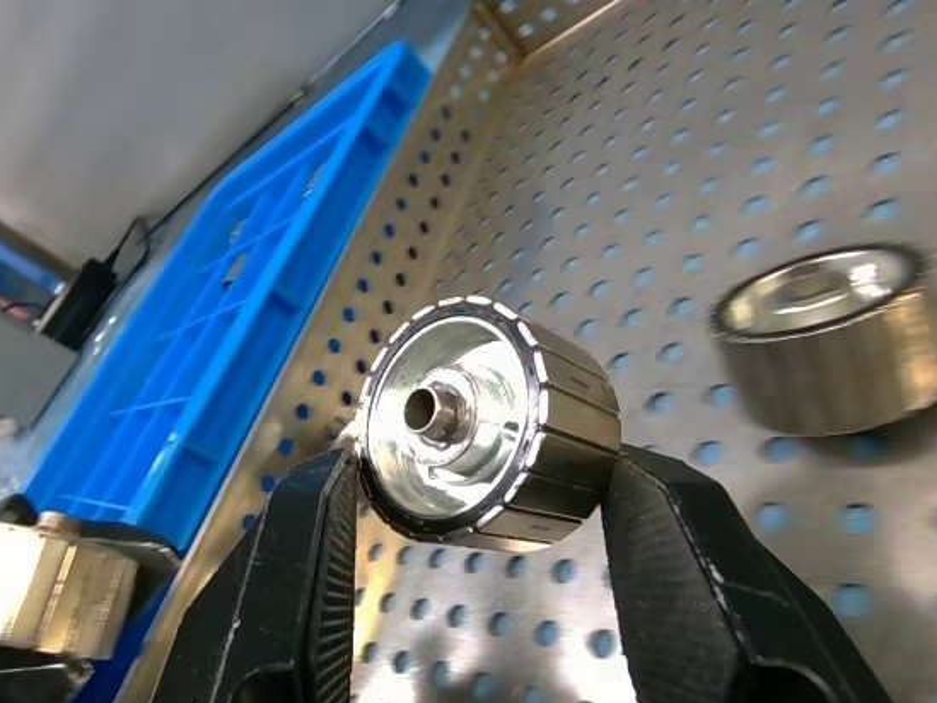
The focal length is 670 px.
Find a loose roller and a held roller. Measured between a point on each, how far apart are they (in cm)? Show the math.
Loose roller: at (838, 333), depth ≈ 10.9 cm
Held roller: at (488, 420), depth ≈ 9.7 cm
Offset in the image plane ≈ 6.1 cm
Depth offset = 10.9 − 9.7 = 1.2 cm
Distance = √(offset in the image plane² + depth offset²) = √(6.1² + 1.2²) = 6.2 cm
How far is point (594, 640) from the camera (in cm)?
14.2
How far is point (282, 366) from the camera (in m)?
0.26
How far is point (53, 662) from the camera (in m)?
0.12
